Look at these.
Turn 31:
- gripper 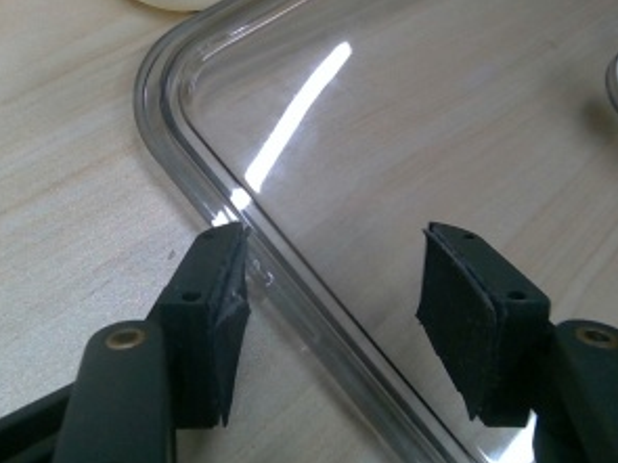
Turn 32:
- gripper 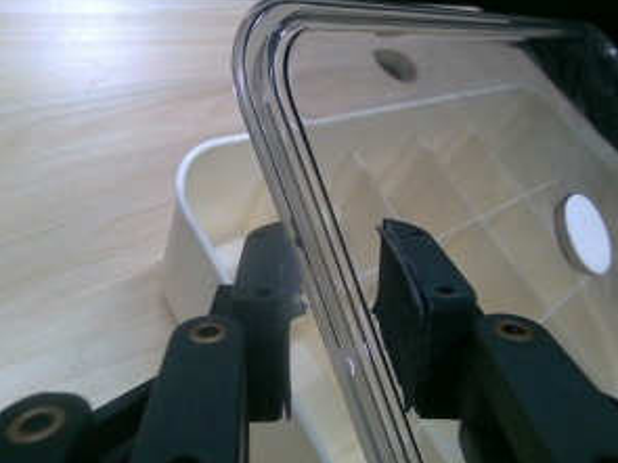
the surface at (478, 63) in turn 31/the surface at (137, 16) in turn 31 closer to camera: the surface at (137, 16) in turn 31
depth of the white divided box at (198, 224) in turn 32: 0.152 meters
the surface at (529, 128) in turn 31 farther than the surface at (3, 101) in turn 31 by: 0.053 meters
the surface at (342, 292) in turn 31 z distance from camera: 0.121 meters
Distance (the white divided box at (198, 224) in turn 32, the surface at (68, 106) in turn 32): 0.151 meters
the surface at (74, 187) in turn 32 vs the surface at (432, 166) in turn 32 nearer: the surface at (74, 187) in turn 32
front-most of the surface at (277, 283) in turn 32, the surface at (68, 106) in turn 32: the surface at (277, 283) in turn 32
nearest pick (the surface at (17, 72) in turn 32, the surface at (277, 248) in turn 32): the surface at (277, 248) in turn 32
